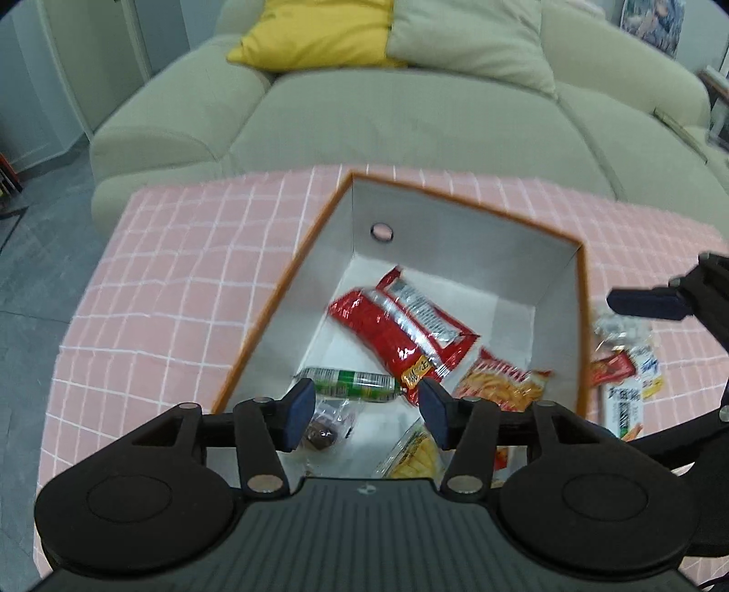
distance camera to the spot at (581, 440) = 2.8in
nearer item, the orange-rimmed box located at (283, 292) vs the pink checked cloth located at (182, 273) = the orange-rimmed box
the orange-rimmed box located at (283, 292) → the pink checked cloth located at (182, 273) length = 8.0in
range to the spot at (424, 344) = 11.0in
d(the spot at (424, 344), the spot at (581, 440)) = 8.2in
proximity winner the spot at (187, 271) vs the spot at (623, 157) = the spot at (187, 271)
